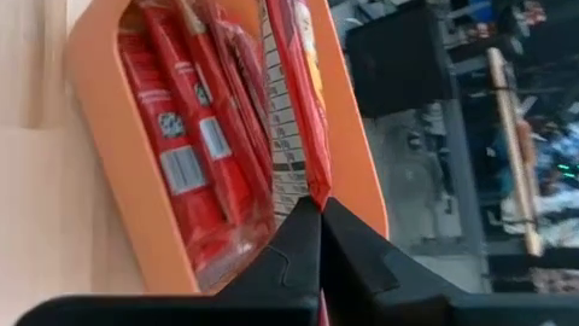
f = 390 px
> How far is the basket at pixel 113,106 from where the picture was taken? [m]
0.22
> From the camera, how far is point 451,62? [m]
2.35
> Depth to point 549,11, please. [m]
2.38
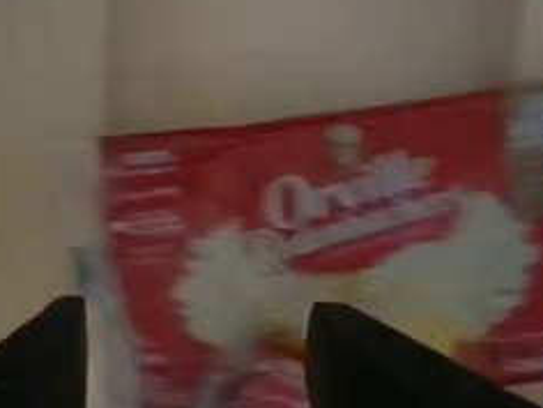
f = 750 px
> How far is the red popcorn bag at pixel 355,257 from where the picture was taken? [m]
0.26
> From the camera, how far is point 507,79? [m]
0.27
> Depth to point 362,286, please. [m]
0.26
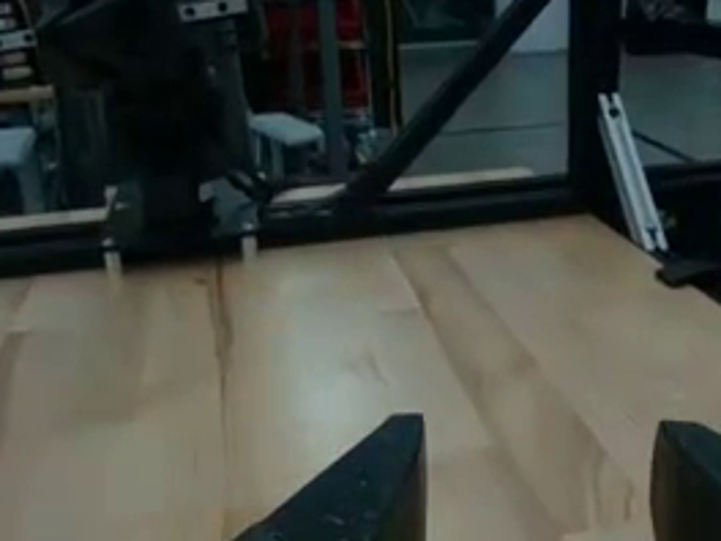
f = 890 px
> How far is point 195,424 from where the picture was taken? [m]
0.50
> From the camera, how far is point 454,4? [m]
4.99
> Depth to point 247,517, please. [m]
0.41
